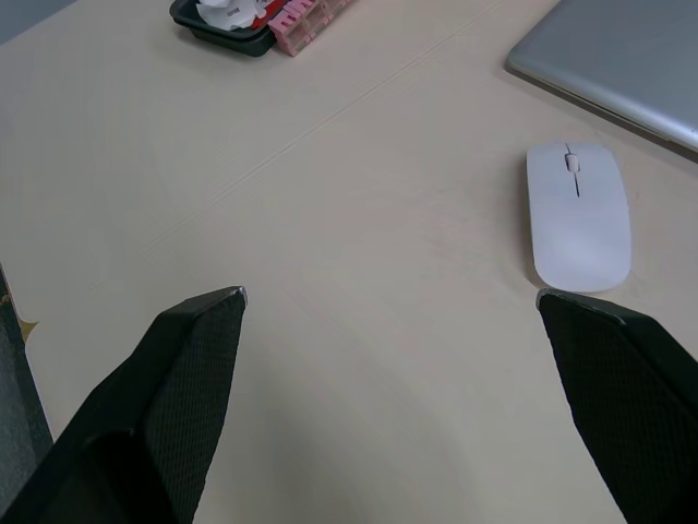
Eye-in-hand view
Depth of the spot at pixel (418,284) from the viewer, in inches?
Around 11.0 in
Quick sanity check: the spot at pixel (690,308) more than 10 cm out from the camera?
Yep
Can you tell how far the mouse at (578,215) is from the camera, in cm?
Around 26.8 cm
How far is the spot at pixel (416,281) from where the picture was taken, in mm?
Around 282 mm
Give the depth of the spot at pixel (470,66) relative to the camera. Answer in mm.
Around 366 mm
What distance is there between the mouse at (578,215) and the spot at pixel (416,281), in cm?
Around 10.9 cm
